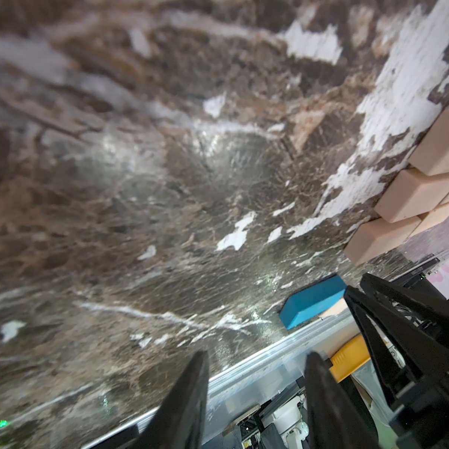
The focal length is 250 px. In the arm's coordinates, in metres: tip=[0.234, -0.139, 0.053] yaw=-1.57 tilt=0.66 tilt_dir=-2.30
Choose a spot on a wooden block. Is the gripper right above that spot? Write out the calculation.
Wooden block: pixel (419, 189)
Going straight down, the gripper lands at: (211, 273)
Error right in the image ~ 0.121 m
Error up in the image ~ 0.006 m
Image right, in the arm's axes = (cos(yaw), sin(yaw)) = (cos(-1.57), sin(-1.57)) = (0.001, -1.000)
Image up, in the arm's axes = (-sin(yaw), cos(yaw)) = (1.000, 0.001)
Move = error right * image right + error up * image up = 0.121 * (0.001, -1.000) + 0.006 * (1.000, 0.001) = (0.006, -0.121) m
New position = tip + move = (0.234, -0.139) + (0.006, -0.121) = (0.240, -0.260) m
Length of the move = sqrt(0.006**2 + (-0.121)**2) = 0.121 m
Lined up (within 0.02 m)? 0.121 >= 0.02, so no
